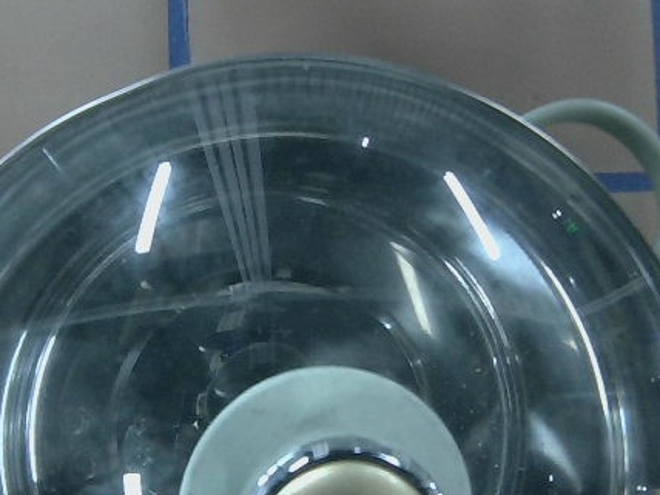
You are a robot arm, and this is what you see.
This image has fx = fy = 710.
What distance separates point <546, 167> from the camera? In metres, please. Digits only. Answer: 0.203
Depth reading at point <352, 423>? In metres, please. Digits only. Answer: 0.167
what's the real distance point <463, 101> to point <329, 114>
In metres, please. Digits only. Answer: 0.037
